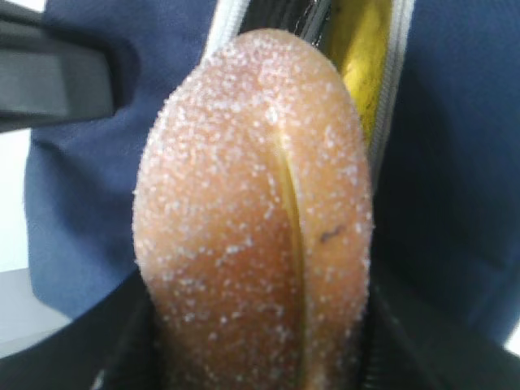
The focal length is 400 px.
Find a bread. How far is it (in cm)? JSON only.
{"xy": [253, 218], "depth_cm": 7.4}
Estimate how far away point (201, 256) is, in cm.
7.6
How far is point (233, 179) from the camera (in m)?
0.074
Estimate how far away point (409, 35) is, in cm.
13.0
